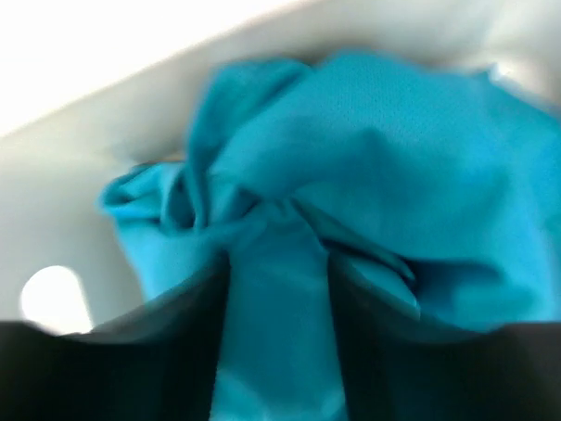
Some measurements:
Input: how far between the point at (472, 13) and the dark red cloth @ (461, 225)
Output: I can't tell, because I don't see any dark red cloth.
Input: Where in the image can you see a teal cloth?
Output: (277, 296)
